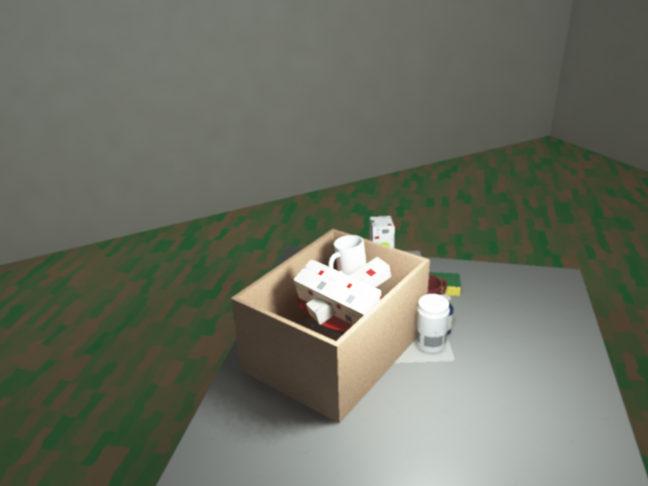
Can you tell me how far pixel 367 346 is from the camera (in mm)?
1249

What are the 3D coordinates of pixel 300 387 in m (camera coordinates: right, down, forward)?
(-0.053, 0.328, 1.273)

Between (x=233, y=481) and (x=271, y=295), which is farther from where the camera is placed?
(x=271, y=295)

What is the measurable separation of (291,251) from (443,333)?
67.5 centimetres

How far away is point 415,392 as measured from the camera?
1313 millimetres

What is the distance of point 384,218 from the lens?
1.681 m

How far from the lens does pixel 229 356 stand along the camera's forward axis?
1.448 meters

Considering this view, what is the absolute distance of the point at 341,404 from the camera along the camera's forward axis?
1.222m

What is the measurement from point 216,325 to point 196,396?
499 millimetres

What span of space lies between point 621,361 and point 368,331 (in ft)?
6.081

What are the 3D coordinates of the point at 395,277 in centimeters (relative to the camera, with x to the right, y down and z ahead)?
(19.1, 9.2, 148.5)

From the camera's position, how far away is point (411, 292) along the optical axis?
1367mm

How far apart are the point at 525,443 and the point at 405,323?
1.242 feet

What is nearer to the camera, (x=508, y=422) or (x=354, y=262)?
(x=508, y=422)

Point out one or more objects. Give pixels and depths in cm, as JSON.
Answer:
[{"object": "mug", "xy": [348, 256], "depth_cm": 142.6}, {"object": "box", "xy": [337, 291], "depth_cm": 128.3}, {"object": "jar", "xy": [432, 323], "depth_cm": 137.7}]

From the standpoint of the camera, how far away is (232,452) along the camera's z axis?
118.2 centimetres

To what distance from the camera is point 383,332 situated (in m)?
1.296

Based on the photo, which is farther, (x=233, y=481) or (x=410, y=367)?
(x=410, y=367)
